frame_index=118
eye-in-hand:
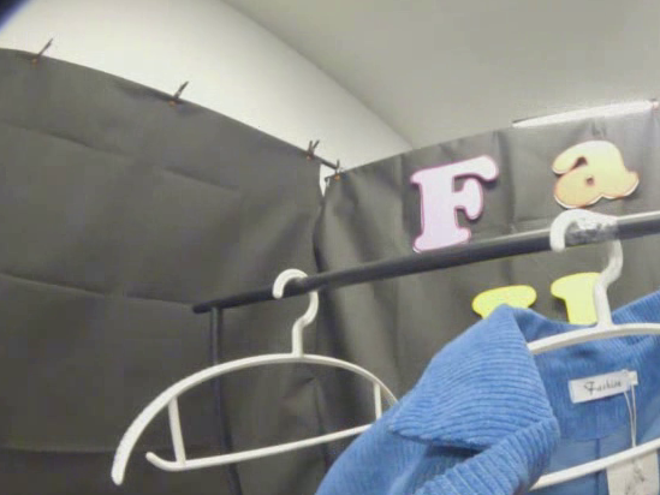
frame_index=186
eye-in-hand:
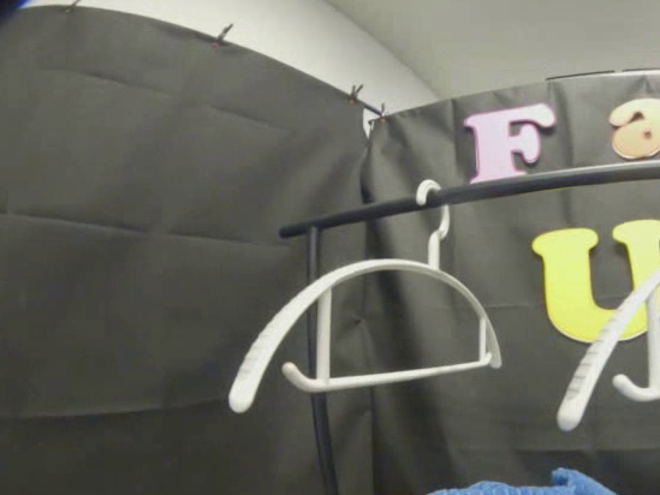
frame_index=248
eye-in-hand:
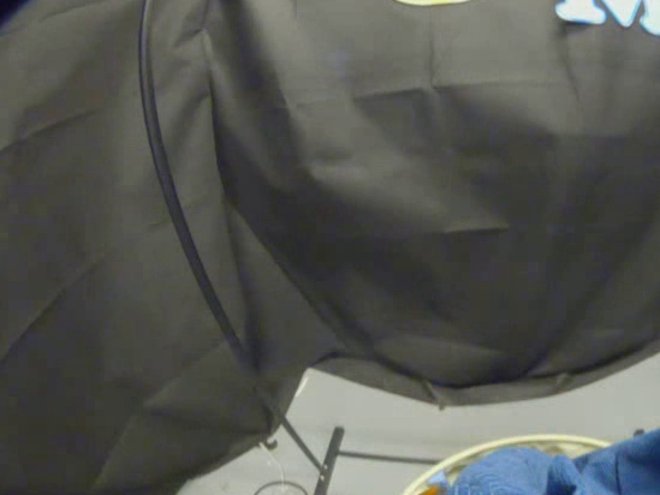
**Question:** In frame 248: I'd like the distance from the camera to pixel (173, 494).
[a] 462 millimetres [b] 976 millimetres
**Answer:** [b]

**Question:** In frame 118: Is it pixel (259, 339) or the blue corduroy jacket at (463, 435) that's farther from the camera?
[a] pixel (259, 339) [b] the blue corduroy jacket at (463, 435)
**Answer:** [a]

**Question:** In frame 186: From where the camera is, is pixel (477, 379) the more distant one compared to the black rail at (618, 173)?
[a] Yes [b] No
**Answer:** [a]

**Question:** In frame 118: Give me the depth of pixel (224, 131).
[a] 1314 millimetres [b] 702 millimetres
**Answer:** [a]

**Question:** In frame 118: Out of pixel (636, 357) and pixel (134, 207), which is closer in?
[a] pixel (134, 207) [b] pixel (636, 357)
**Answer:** [b]

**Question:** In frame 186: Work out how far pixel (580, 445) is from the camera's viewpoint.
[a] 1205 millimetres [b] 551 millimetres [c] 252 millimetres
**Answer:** [b]

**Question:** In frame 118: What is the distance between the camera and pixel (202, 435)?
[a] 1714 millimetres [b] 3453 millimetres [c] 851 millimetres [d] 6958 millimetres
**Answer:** [c]

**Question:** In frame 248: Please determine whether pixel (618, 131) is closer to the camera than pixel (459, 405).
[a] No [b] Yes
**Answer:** [b]

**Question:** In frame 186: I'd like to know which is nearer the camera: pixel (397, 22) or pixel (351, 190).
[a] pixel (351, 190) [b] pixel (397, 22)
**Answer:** [a]

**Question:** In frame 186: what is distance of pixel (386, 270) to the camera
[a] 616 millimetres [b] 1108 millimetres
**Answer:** [b]

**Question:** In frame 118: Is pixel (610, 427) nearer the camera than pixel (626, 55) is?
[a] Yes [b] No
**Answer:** [a]

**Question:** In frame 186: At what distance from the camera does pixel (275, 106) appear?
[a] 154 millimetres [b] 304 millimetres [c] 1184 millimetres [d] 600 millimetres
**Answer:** [c]

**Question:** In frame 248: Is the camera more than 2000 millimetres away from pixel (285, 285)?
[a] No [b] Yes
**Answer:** [a]

